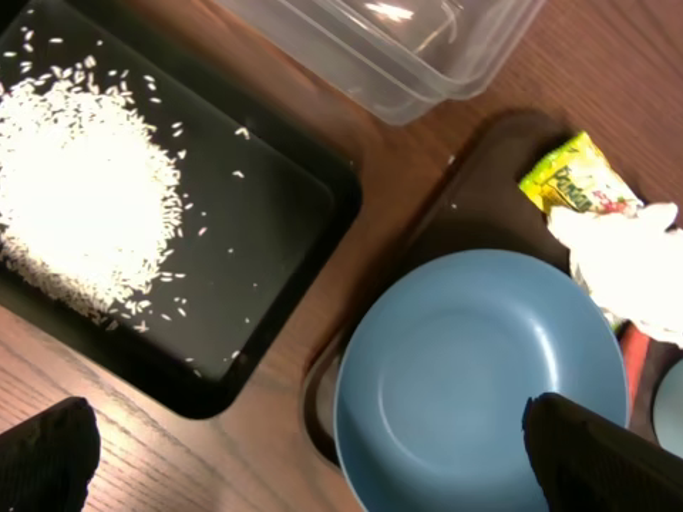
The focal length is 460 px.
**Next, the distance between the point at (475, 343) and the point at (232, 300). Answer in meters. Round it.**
0.18 metres

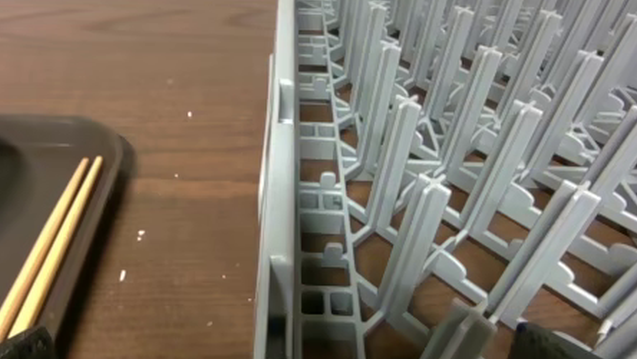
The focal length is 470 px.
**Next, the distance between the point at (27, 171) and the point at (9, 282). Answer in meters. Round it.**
0.09 metres

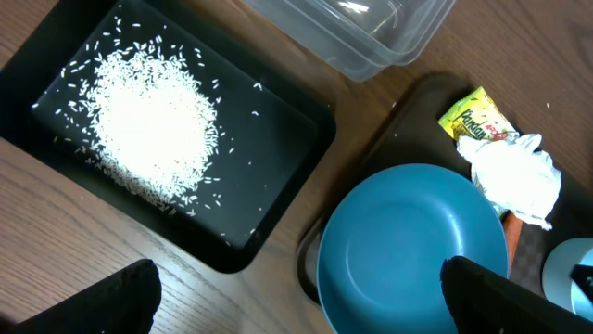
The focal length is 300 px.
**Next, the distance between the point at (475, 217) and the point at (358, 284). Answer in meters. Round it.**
0.15 metres

